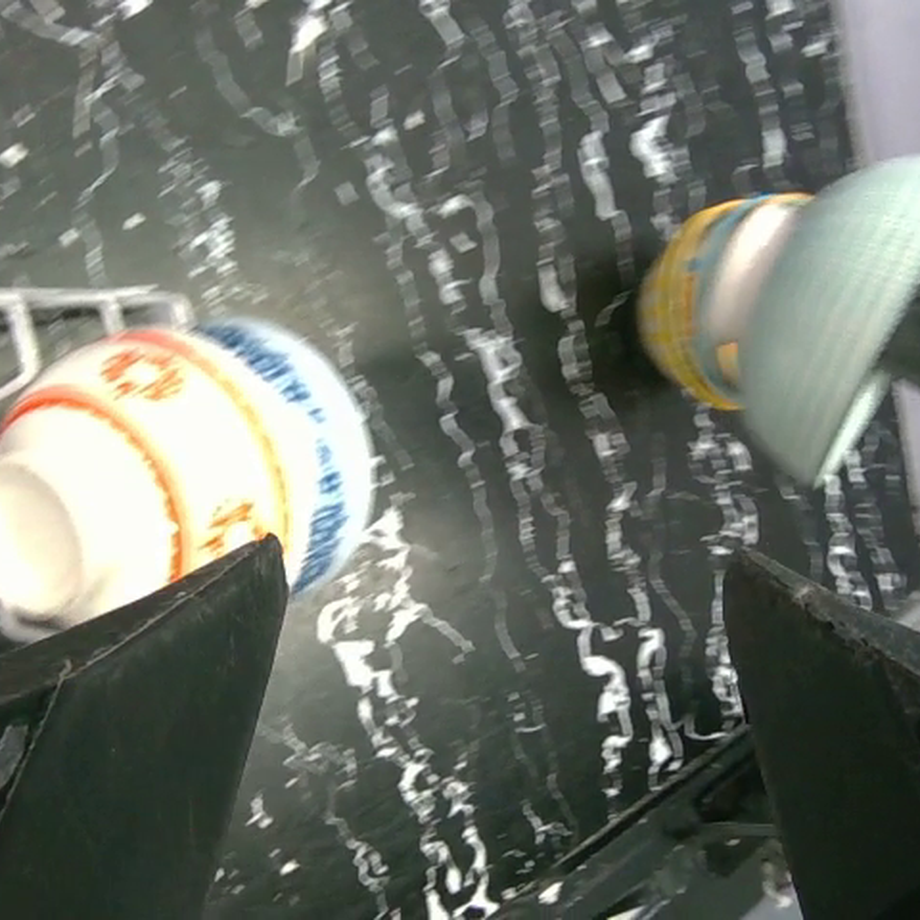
the dish rack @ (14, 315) sideways distance from gripper:
left 201mm
forward reach from the fingertips to the dish rack:
159mm
